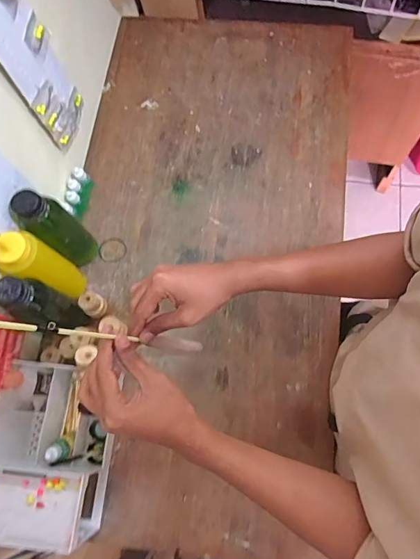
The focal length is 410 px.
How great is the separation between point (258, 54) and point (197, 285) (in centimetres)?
61.0

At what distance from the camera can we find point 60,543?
537mm

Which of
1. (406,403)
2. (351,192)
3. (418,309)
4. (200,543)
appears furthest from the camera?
(351,192)

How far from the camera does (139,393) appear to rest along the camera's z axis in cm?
40.0

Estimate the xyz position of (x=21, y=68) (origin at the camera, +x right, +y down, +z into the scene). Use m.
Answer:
(-0.254, -0.287, 0.580)

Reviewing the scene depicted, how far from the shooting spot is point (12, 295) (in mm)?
537

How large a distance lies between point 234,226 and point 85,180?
280 mm

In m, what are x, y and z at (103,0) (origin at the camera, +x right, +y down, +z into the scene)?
(-0.206, -0.550, 0.828)

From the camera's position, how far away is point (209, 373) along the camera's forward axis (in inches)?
25.94

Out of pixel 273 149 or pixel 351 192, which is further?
pixel 351 192

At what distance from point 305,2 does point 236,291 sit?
76.2 centimetres

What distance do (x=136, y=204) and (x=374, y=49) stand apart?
2.208ft

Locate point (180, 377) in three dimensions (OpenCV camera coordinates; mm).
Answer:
(-45, 155, 652)

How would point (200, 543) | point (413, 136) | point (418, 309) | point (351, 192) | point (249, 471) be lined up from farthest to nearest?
1. point (351, 192)
2. point (413, 136)
3. point (200, 543)
4. point (249, 471)
5. point (418, 309)

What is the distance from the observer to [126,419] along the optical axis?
0.376 m

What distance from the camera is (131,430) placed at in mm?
383

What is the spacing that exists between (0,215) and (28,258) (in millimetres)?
74

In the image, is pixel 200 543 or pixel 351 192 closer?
pixel 200 543

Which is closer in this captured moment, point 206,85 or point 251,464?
point 251,464

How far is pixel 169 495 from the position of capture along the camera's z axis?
62.0 centimetres

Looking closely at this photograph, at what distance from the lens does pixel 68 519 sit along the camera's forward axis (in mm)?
557

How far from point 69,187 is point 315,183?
0.440 m

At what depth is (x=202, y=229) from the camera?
0.747m
